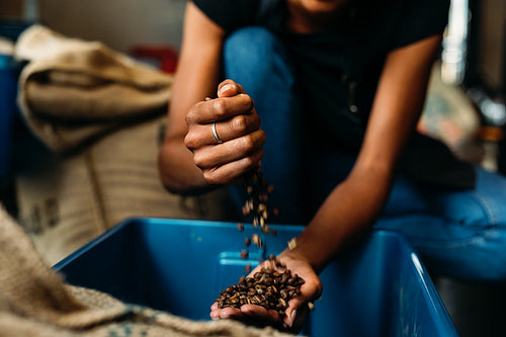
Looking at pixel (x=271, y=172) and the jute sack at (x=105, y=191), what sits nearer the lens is pixel (x=271, y=172).
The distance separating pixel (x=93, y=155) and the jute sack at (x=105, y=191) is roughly 0.10 m.
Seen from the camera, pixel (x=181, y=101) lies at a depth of 1.29 m.
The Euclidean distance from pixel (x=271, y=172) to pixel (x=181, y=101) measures 0.23 m.
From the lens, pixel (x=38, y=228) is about 1.58 m away.
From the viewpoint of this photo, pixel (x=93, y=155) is 1.61 m away.
